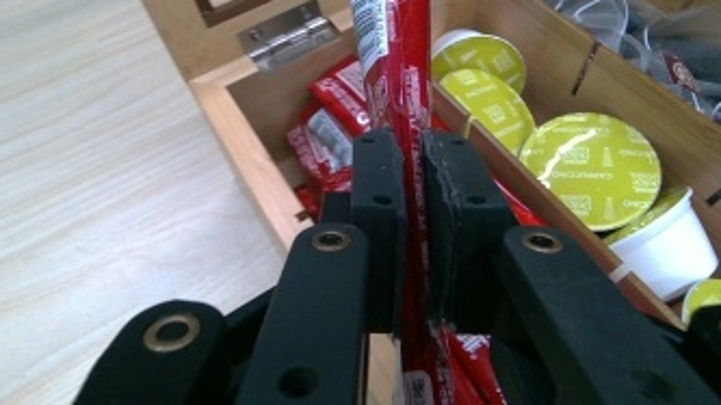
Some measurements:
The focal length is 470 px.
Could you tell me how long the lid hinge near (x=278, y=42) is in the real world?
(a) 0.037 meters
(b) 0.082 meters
(a)
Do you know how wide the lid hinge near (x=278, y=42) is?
0.019 meters
